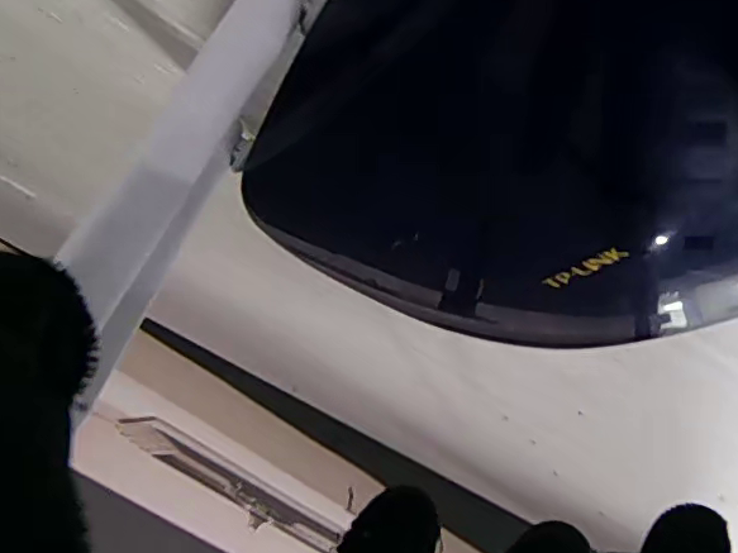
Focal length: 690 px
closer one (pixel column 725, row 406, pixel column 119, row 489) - pixel column 725, row 406
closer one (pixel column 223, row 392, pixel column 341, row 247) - pixel column 341, row 247
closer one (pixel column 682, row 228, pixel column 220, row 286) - pixel column 682, row 228
